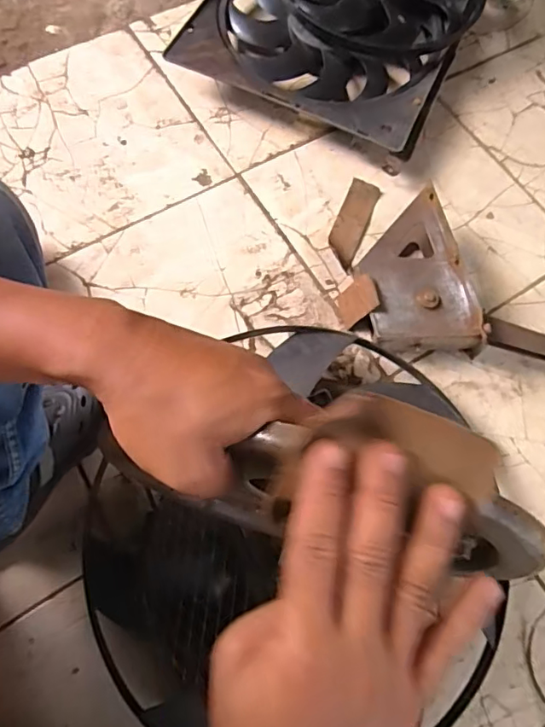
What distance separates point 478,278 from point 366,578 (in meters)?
0.655

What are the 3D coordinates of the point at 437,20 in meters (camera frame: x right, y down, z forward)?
(0.288, -0.600, 0.863)

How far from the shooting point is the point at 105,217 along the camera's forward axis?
2.576ft

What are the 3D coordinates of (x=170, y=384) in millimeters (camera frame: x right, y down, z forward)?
(-48, 8, 251)

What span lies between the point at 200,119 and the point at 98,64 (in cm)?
21.0

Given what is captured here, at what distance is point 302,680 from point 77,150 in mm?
811

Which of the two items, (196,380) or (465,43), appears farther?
(465,43)

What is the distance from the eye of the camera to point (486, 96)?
89.6cm

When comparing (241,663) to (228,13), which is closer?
(241,663)

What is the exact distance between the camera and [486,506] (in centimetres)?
26.9

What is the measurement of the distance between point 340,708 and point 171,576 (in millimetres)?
374

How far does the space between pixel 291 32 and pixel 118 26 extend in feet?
1.032

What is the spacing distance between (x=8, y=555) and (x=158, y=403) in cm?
49.7

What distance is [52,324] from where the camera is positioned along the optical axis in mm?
244

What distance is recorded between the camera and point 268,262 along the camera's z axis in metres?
0.786

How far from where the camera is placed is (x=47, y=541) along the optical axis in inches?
25.27

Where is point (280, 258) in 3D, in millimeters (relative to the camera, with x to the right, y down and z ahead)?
(11, -162, 787)

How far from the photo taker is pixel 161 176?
0.810m

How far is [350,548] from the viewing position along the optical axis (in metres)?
0.244

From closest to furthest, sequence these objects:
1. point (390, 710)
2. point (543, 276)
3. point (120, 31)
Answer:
point (390, 710), point (543, 276), point (120, 31)

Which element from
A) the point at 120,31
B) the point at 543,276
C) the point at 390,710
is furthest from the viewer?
the point at 120,31

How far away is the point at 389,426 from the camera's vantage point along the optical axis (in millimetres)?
253

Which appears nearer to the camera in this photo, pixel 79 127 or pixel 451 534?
pixel 451 534
